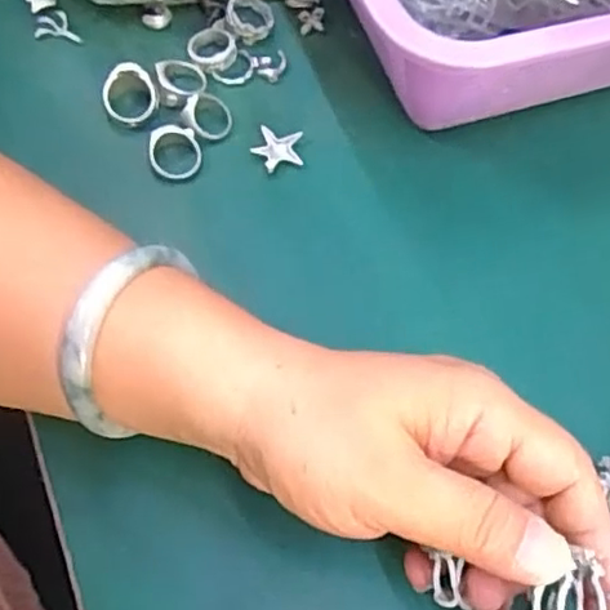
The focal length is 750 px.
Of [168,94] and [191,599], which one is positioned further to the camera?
[168,94]

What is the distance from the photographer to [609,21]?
29.6 cm

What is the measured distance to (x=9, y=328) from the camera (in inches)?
10.24

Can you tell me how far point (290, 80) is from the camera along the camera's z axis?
37.5cm

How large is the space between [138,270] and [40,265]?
0.107 ft

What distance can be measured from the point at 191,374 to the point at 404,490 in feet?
0.245

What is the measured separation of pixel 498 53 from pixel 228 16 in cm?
15.3

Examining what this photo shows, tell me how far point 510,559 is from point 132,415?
13.0 centimetres

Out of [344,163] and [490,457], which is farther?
[344,163]

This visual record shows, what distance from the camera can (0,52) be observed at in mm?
375

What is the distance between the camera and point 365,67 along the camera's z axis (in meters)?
0.376

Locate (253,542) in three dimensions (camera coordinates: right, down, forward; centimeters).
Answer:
(-1.9, 8.6, 27.3)

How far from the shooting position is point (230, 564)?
0.889ft

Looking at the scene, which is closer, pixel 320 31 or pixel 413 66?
pixel 413 66

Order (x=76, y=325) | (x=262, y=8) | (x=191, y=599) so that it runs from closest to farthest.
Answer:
(x=76, y=325)
(x=191, y=599)
(x=262, y=8)

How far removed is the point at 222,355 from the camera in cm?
23.4

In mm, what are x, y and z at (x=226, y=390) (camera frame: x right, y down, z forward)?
(-24, 26, 228)

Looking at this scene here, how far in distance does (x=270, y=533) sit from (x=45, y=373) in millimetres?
98

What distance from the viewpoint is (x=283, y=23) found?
0.393 meters

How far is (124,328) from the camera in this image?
0.243 meters

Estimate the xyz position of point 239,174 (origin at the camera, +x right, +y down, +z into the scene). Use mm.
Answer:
(-30, -60, 351)

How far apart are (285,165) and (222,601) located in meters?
0.191

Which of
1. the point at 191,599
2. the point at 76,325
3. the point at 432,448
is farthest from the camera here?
the point at 191,599
